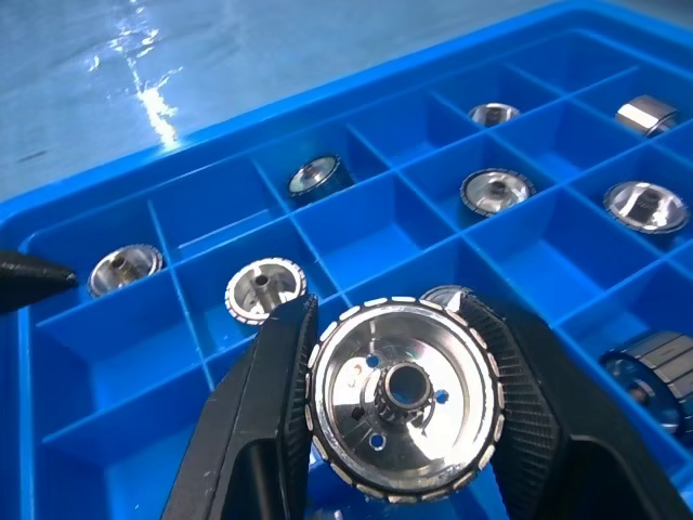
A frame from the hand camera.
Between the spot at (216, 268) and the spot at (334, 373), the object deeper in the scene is the spot at (216, 268).
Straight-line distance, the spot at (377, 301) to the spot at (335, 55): 349 mm.
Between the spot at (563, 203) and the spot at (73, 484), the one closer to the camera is the spot at (73, 484).
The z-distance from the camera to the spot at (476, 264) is 175 mm.
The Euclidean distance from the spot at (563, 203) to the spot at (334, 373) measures 159 mm.
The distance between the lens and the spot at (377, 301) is 88 mm.
